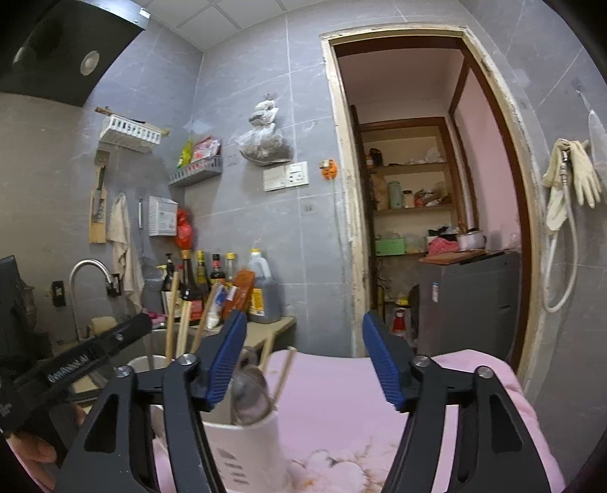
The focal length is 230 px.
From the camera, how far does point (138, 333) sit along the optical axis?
0.151 m

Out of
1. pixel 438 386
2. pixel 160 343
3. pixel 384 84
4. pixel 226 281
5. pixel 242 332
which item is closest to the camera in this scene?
pixel 438 386

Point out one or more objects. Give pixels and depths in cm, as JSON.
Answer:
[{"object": "metal spoon", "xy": [250, 394], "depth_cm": 13.4}]

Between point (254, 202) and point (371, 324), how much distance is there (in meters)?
0.821

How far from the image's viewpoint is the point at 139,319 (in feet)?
0.516

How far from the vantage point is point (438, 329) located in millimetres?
985

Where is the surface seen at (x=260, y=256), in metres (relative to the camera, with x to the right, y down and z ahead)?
(-0.143, 0.013, 0.800)

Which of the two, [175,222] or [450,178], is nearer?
[175,222]

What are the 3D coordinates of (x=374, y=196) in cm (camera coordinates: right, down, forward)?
(64.2, -50.2, 194.5)

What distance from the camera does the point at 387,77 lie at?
4.765ft

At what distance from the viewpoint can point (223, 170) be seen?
3.034 feet

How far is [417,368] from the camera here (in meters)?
0.076

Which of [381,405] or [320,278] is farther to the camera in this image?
[320,278]

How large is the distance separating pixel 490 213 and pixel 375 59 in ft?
4.593

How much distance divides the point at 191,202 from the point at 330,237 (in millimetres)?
684

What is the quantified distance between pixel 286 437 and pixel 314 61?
1.202 m

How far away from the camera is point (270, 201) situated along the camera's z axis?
0.845 meters

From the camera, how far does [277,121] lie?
32.49 inches
